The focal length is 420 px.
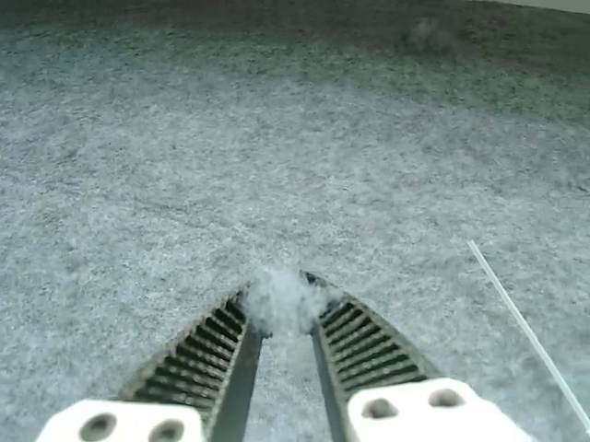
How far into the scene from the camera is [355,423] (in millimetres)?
73

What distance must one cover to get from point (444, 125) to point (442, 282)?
123 millimetres

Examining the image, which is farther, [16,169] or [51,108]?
[51,108]

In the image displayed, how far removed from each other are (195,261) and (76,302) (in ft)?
0.202

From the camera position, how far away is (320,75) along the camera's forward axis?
1.059 feet

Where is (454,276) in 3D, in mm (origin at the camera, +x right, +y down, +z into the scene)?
(81, 29, 214)

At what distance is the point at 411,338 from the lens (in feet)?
0.640

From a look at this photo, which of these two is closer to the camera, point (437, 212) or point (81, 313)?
point (81, 313)

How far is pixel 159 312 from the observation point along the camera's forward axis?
20.6 cm

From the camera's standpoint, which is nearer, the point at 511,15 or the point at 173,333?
the point at 173,333

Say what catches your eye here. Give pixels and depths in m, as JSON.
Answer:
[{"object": "thin white dip tube", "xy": [526, 331], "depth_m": 0.191}]

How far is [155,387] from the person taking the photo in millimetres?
86

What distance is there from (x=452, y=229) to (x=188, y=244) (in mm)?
146

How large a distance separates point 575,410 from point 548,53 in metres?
0.278

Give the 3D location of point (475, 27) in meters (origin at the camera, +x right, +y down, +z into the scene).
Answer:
(0.155, -0.166, 0.359)

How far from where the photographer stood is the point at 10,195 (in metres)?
0.255

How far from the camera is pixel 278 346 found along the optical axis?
7.63 inches

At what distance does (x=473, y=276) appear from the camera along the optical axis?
0.214 metres
